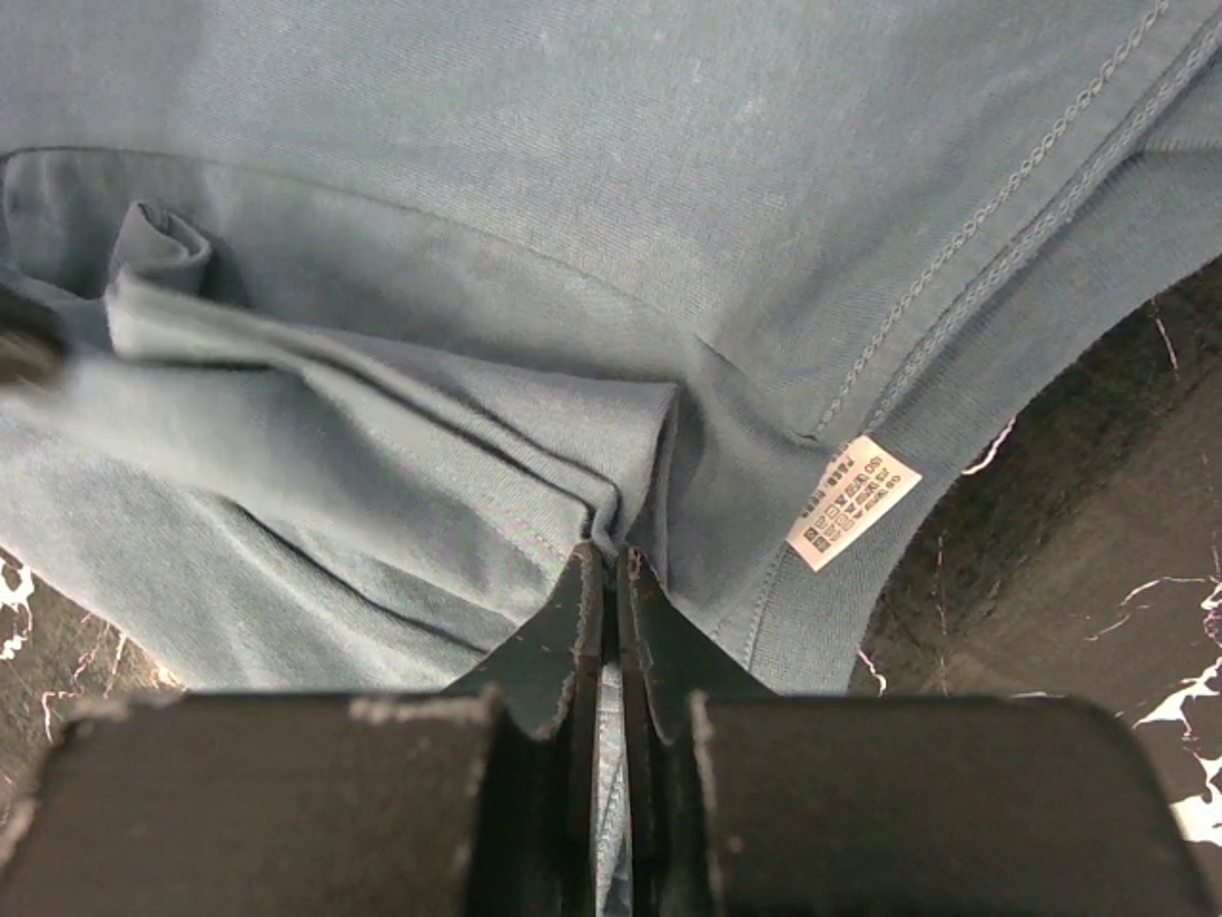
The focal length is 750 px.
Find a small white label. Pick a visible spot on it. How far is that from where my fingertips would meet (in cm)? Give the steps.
Where the fingertips would meet: at (609, 564), depth ≈ 14.9 cm
Small white label: at (863, 482), depth ≈ 14.3 cm
Forward = object depth − fingertip depth = 14.3 − 14.9 = -0.6 cm
Right of the fingertips ≈ 4.9 cm
Down from the fingertips ≈ -1.6 cm
Total distance = √(forward² + right² + down²) = √((-0.6)² + 4.9² + (-1.6)²) = 5.2 cm
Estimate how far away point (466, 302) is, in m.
0.16
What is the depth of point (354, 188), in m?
0.16
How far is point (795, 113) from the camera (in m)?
0.13
